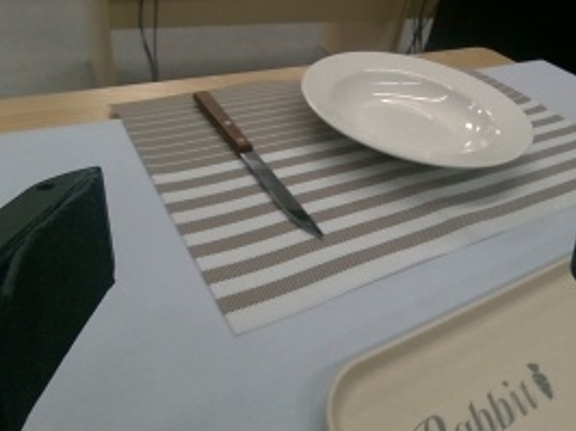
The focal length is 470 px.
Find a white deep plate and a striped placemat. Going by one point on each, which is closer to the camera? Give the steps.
White deep plate: at (416, 107), depth ≈ 48.9 cm
Striped placemat: at (354, 217), depth ≈ 34.3 cm
Comparison: 34.3 < 48.9
Answer: striped placemat
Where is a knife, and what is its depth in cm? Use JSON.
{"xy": [256, 163], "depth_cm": 37.7}
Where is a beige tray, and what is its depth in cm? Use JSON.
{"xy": [503, 371], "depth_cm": 25.1}
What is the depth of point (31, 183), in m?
0.33
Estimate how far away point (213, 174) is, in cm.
36.2
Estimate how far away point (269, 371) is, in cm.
23.8
